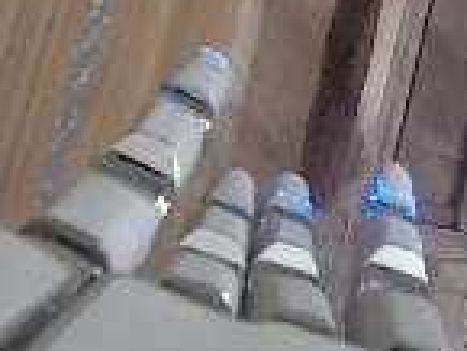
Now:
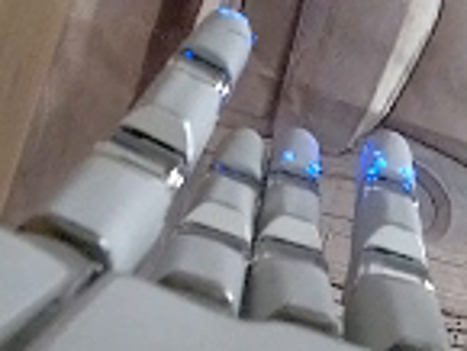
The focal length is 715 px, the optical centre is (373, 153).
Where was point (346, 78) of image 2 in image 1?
out of view
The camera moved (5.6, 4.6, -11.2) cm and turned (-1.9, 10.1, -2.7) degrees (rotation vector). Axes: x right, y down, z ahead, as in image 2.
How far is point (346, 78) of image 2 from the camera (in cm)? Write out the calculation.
Match in image 1: out of view, so can't triangulate
Depth: about 62.4 cm
